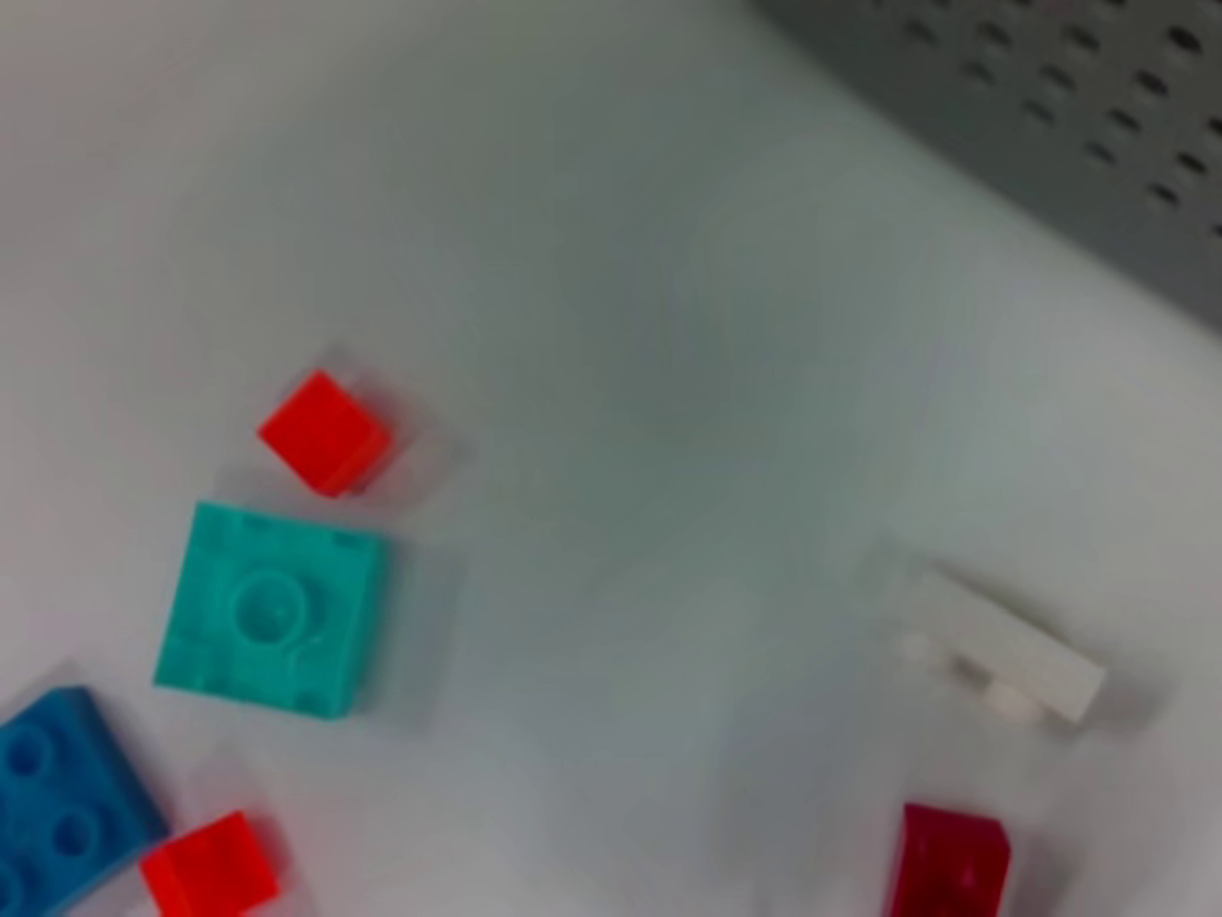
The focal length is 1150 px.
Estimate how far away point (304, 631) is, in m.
0.195
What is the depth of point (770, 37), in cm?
20.8
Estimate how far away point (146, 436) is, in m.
0.210
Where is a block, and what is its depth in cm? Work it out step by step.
Location: (949, 862)
Edges: (895, 858), (1007, 878)
Size in pixels = √((1007 − 895)² + (878 − 858)²) = 114 px
True size ≈ 1.7 cm
Distance from the camera = focal length × true size / size in pixels = 1150 × 1.7 / 114 = 17.1 cm
